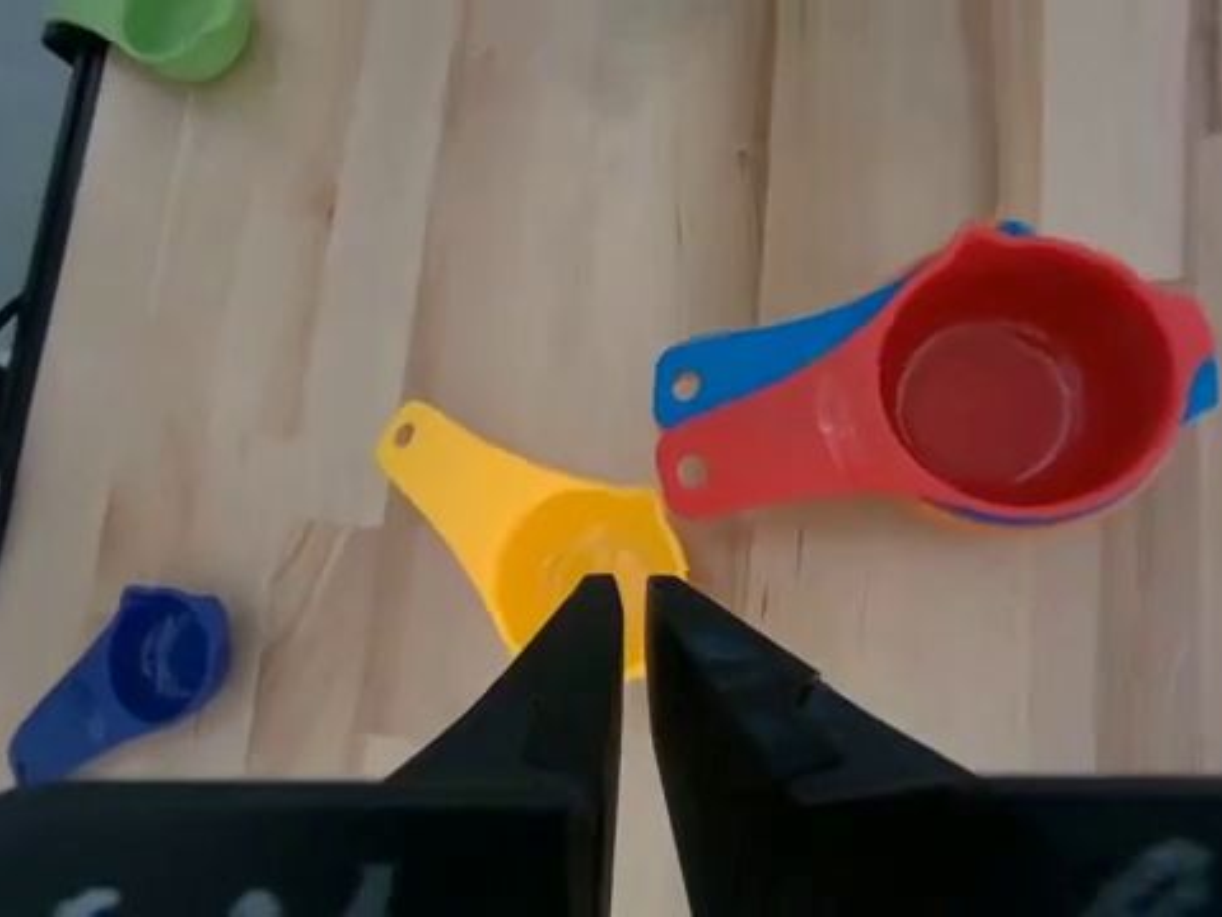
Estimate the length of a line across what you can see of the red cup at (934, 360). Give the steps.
Real size ≈ 6.8 cm
Endpoints: (931, 503), (937, 254)
Apparent size = √((937 − 931)² + (503 − 254)²) = 249 px
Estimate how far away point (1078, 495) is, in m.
0.214
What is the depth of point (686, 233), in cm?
31.6
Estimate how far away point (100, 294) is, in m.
0.390
